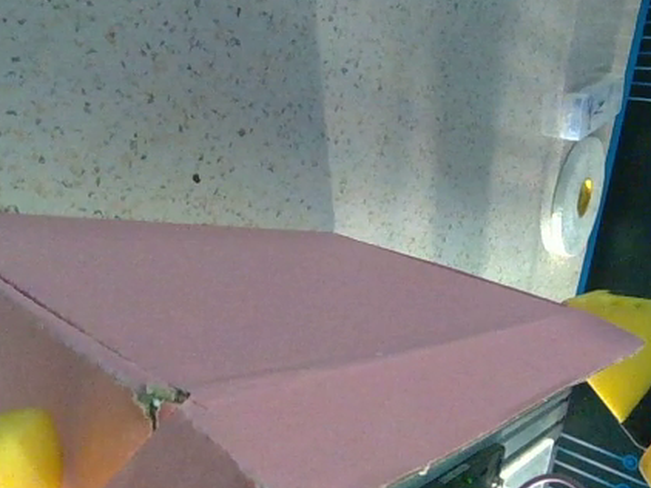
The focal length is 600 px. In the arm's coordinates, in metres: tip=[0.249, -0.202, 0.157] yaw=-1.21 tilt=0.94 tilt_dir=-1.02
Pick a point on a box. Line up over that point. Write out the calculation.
Box: at (270, 332)
Going straight down, the gripper lands at: (355, 443)
Offset right in the image: about 0.014 m (measured parallel to the ground, though from here the point appears left of the landing spot)
Offset up in the image: about 0.002 m
Image right, in the arm's axes = (cos(yaw), sin(yaw)) = (cos(-1.21), sin(-1.21)) = (0.353, -0.936)
Image up, in the arm's axes = (-sin(yaw), cos(yaw)) = (0.936, 0.353)
Move = offset right * image right + offset up * image up = 0.014 * (0.353, -0.936) + 0.002 * (0.936, 0.353) = (0.007, -0.012) m
Goal = tip + move = (0.249, -0.202) + (0.007, -0.012) = (0.256, -0.214) m
Length of the move = sqrt(0.007^2 + (-0.012)^2) = 0.014 m
Lined up to begin with (within 0.02 m)? 0.014 < 0.02, so yes
